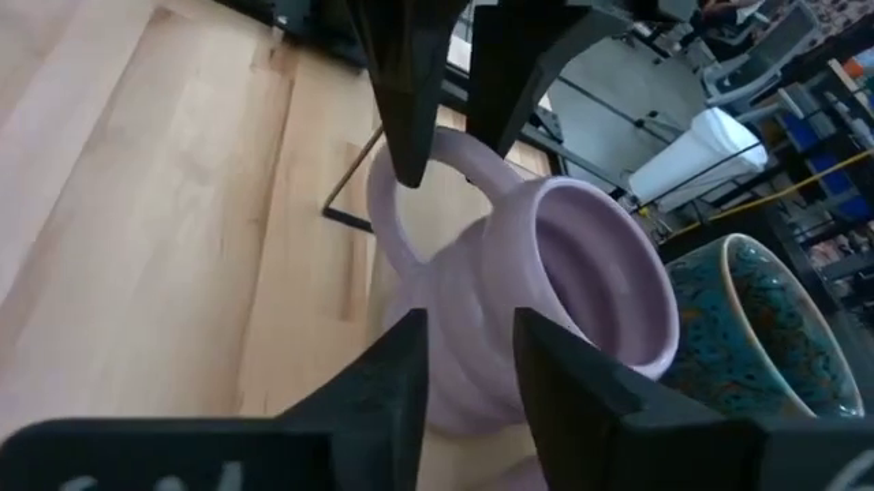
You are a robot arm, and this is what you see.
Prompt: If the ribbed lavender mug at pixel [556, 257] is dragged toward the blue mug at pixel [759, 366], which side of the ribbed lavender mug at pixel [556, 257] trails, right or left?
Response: left

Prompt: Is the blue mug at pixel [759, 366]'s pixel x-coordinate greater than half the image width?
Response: yes

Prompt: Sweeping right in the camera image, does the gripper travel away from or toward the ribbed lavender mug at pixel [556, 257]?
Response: toward

